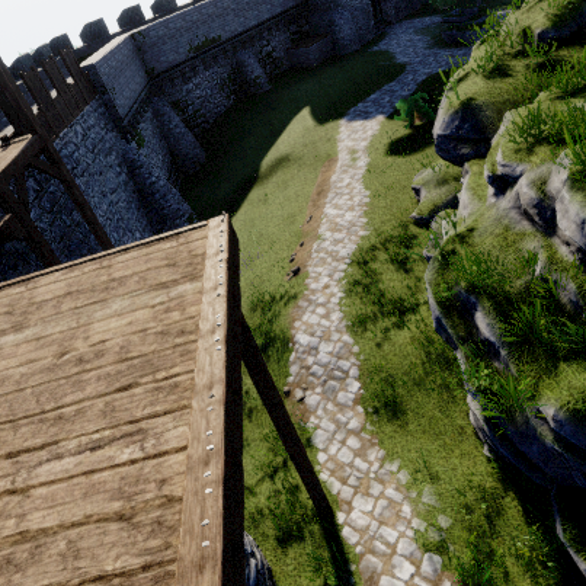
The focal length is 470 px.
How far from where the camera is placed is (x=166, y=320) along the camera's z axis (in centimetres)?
533

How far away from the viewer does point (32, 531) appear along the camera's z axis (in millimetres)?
3795

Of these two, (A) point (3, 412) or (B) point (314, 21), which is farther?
(B) point (314, 21)

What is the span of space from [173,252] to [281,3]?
34.1 metres

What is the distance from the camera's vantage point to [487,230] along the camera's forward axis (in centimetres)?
834

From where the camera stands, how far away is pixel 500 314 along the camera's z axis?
743cm

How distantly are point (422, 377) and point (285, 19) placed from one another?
3300 cm

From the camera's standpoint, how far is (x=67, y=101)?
16.7m

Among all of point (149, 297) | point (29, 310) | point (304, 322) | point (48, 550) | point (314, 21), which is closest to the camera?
point (48, 550)

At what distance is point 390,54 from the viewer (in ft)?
100

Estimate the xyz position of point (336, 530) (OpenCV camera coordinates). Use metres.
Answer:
(0.81, 4.33, 9.15)

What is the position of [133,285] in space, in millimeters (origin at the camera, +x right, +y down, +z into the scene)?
(-2094, -121, 6093)

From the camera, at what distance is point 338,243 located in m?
15.4

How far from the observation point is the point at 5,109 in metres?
12.8

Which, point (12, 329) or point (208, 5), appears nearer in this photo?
point (12, 329)

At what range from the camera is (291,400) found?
1198 centimetres

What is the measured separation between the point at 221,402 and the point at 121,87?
72.2ft

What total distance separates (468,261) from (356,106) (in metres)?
19.5

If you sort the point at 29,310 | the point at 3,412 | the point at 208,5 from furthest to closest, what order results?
the point at 208,5 > the point at 29,310 > the point at 3,412

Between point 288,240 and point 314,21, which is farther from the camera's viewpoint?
point 314,21

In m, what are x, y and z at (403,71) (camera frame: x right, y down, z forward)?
(6.69, -13.42, 26.93)

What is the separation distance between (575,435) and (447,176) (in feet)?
36.1

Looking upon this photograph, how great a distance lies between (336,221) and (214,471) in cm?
1358
